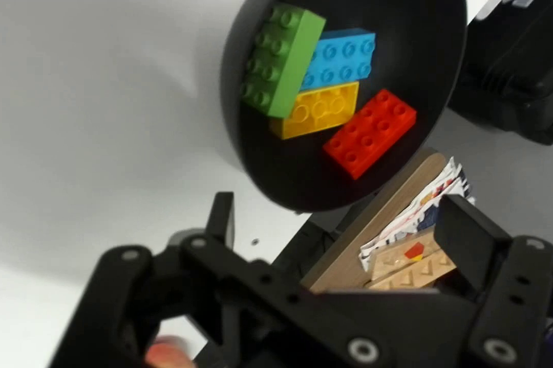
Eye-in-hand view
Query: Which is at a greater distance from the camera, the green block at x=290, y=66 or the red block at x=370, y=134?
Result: Looking at the green block at x=290, y=66 and the red block at x=370, y=134, the one further back is the red block.
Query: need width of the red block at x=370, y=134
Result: The real width of the red block at x=370, y=134 is roughly 36 millimetres.
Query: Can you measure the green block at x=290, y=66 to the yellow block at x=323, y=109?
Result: The distance separating the green block at x=290, y=66 and the yellow block at x=323, y=109 is roughly 57 millimetres.
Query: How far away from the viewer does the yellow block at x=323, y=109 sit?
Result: The camera is separated from the yellow block at x=323, y=109 by 264 millimetres.
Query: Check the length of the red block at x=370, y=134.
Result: At full length, the red block at x=370, y=134 measures close to 64 millimetres.
